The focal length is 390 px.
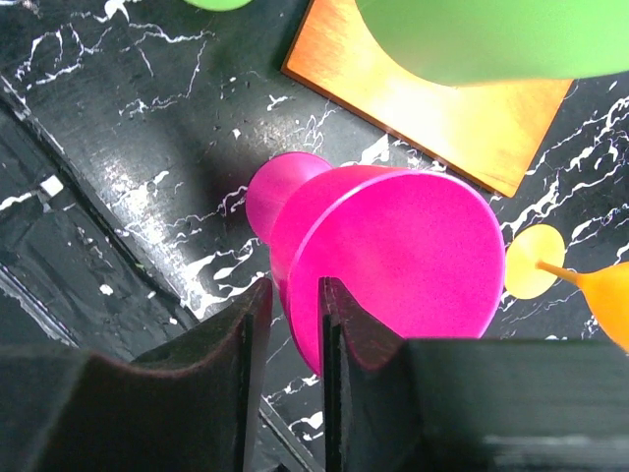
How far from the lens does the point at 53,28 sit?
0.216 meters

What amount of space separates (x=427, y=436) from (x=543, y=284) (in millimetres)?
405

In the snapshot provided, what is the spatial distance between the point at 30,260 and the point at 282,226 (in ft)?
0.640

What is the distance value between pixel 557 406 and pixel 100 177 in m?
0.267

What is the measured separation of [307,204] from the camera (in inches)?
5.51

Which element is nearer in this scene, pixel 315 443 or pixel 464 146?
pixel 464 146

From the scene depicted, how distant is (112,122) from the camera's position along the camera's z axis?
0.236 meters

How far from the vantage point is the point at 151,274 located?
0.268 m

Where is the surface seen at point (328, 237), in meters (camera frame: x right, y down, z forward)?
(0.007, -0.001, 0.194)

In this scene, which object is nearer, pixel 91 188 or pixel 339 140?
pixel 91 188

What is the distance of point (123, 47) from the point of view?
228mm

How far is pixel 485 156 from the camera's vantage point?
11.69 inches

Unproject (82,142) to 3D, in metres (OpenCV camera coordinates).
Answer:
(-0.143, -0.060, 0.234)

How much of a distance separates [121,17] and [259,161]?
11.6cm

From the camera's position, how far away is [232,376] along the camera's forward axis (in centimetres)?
7.0

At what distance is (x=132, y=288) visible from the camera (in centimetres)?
26.7

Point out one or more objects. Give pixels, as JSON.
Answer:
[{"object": "magenta glass", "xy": [403, 260]}]

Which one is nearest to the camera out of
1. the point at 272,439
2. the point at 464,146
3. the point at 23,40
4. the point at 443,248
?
the point at 443,248
